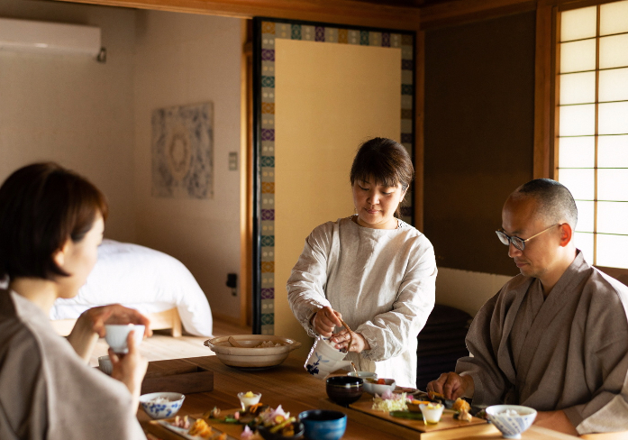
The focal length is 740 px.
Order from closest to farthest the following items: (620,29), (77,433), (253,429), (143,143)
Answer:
1. (77,433)
2. (253,429)
3. (620,29)
4. (143,143)

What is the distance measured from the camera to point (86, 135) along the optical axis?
8128mm

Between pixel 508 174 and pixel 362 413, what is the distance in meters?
2.97

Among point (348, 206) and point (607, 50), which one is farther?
point (348, 206)

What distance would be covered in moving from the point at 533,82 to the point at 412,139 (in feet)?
3.38

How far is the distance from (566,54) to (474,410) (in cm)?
290

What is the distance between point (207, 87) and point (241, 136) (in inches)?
33.2

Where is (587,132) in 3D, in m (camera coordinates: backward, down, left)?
(-4.05, -0.48, -1.50)

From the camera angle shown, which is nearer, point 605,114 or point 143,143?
point 605,114

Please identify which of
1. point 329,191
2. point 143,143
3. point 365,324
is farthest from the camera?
point 143,143

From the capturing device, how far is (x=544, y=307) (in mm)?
2105

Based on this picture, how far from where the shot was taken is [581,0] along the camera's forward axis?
398cm

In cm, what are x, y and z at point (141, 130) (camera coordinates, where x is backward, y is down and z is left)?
(-829, -101, 195)

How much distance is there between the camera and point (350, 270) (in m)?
2.55

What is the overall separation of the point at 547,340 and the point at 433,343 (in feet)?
7.94

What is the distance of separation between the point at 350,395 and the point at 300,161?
9.92 feet

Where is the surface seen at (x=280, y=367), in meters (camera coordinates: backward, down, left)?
(-2.34, 0.47, 0.11)

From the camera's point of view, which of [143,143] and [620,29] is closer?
[620,29]

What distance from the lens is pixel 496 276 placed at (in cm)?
450

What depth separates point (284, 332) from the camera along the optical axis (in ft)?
15.3

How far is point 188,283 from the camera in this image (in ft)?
19.1

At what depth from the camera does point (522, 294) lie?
86.7 inches

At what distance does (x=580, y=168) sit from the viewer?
4082 mm
